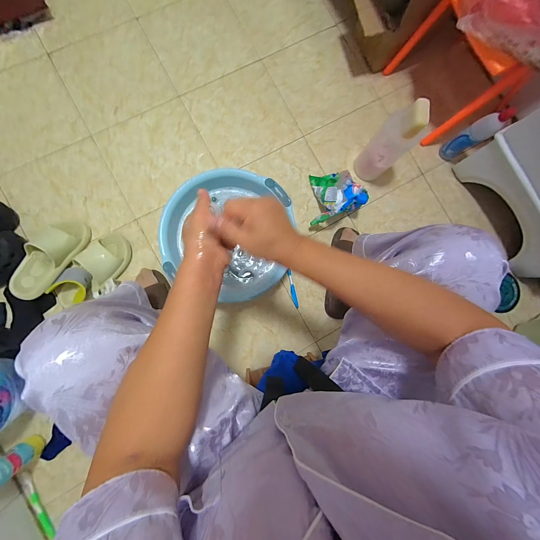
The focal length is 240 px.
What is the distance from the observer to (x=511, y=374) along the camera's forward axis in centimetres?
18.8

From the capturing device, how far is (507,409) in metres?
0.175

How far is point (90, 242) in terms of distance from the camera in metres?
0.691

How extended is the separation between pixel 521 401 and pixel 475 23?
2.622ft

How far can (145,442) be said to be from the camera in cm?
22.8

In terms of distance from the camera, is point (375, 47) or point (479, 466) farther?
point (375, 47)

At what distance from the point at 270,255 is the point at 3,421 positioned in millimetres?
839

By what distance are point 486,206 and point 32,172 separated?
152.2 centimetres

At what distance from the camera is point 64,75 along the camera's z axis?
30.01 inches

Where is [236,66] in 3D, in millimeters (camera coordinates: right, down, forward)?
(-114, -688, 800)

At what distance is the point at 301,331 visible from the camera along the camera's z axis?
76.9 centimetres

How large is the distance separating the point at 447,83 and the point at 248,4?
0.745 meters

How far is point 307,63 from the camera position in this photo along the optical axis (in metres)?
0.823

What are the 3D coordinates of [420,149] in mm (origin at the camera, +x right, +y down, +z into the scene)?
(546, -439, 859)

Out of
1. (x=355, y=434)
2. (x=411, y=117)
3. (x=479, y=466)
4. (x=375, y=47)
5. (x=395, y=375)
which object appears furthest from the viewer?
(x=375, y=47)

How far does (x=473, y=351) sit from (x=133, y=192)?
2.857 ft

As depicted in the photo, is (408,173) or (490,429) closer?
(490,429)

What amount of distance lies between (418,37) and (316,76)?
30.7cm

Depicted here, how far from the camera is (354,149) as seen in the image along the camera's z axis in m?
0.826

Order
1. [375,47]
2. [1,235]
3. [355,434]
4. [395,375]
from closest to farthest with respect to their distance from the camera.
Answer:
[355,434] → [395,375] → [1,235] → [375,47]

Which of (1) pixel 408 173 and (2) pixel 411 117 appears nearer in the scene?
(2) pixel 411 117

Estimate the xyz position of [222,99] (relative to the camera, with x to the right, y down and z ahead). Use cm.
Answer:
(-16.1, -57.3, 79.6)

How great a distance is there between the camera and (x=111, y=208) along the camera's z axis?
0.734 metres
